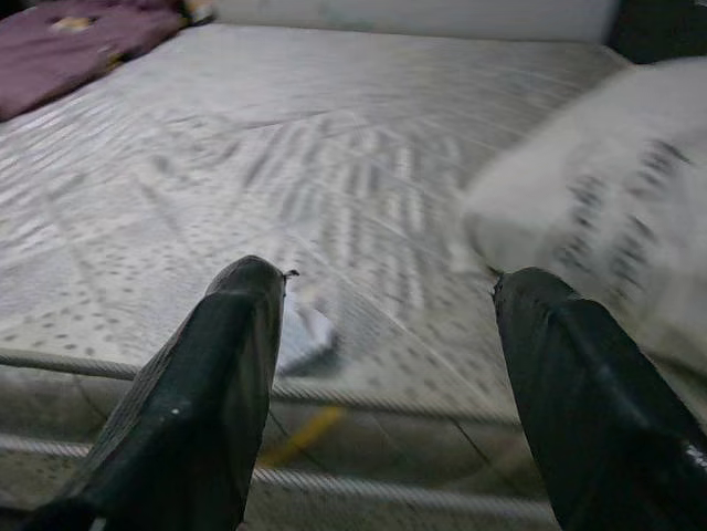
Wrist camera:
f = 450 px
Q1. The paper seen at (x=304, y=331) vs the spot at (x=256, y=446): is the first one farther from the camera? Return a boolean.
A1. true

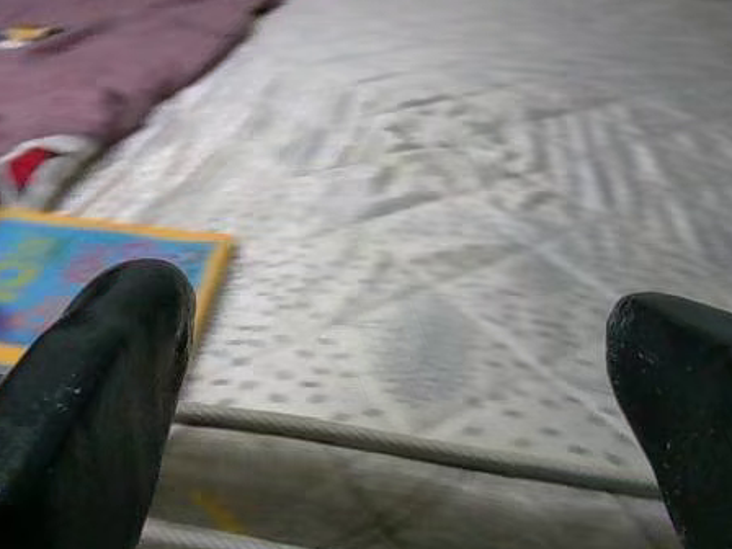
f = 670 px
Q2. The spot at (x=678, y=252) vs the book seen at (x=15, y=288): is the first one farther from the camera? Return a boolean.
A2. true

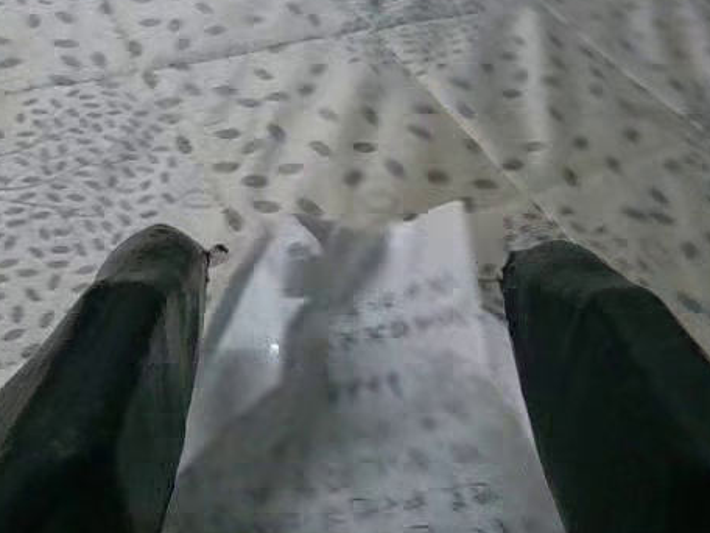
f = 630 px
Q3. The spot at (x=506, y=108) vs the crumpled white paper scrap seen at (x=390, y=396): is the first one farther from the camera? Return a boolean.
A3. true

